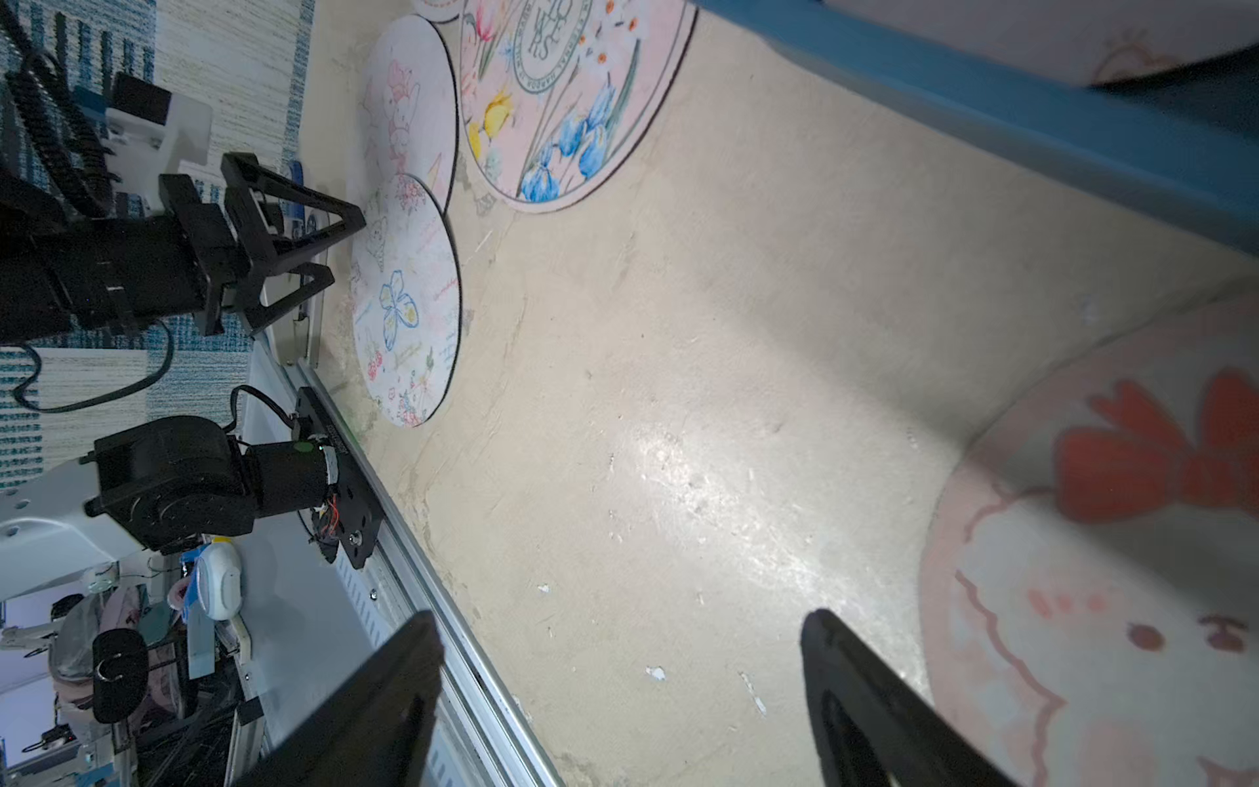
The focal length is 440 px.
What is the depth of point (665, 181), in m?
0.20
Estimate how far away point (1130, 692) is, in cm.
11.9
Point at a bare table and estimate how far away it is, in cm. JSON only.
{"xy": [682, 408], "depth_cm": 20.0}
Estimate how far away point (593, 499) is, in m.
0.24
